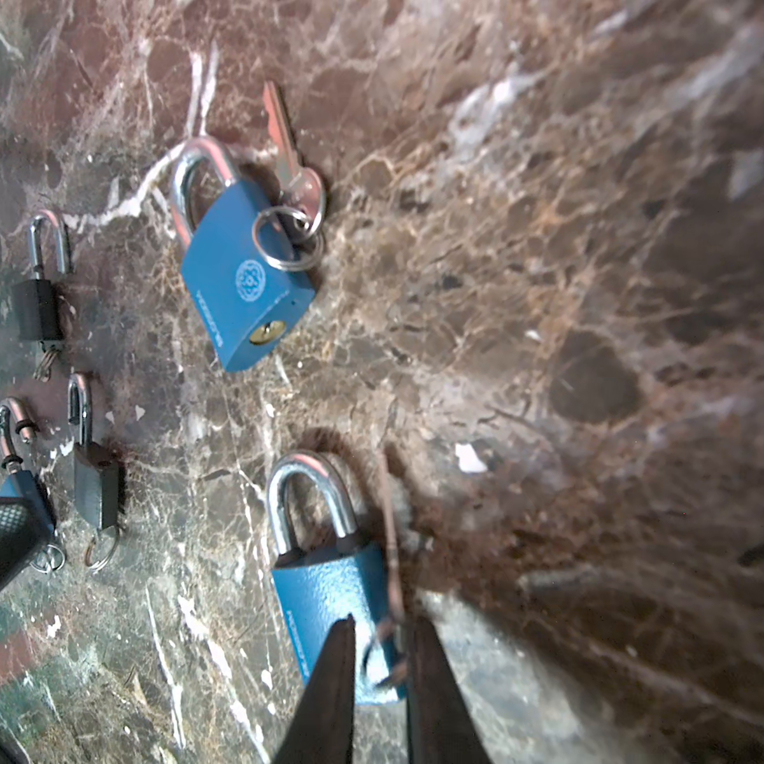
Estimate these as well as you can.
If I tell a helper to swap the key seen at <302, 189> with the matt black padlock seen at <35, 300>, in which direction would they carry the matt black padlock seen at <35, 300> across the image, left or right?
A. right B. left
A
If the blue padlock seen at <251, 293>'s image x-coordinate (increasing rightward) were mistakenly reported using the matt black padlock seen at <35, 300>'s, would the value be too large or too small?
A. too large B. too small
B
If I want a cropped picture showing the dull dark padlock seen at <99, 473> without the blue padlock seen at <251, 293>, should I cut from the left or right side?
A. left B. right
B
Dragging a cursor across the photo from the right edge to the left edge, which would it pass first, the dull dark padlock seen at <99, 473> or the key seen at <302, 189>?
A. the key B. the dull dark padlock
A
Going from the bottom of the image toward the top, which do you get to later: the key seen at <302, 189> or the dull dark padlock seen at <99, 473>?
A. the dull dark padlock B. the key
B
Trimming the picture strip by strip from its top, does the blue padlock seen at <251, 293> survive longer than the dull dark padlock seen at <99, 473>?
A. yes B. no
B
